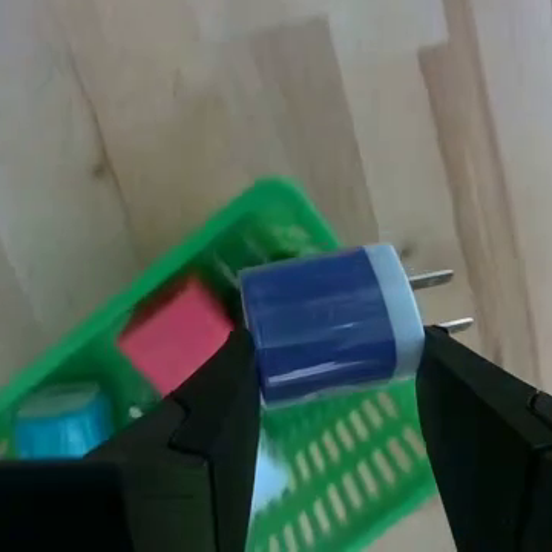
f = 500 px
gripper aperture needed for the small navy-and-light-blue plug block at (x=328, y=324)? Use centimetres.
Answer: 3.3 cm.
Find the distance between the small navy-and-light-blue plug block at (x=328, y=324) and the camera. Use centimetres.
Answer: 10.0 cm.
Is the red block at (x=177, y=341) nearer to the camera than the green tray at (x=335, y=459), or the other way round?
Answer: The red block.
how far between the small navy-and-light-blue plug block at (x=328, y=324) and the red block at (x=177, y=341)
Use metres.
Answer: 0.076 m.
